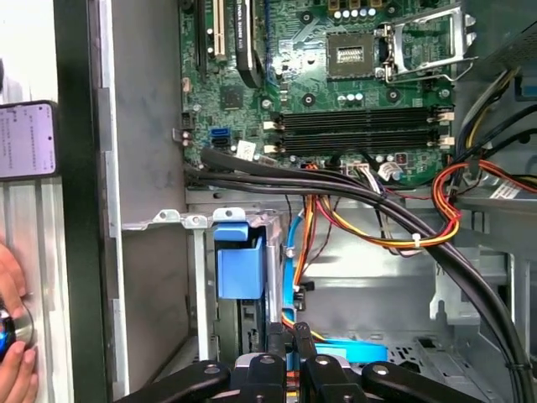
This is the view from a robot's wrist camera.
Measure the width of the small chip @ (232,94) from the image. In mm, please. Around 21 millimeters
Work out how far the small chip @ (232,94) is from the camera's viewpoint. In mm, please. Around 310 millimeters
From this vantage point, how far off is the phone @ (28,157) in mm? Around 344 millimeters
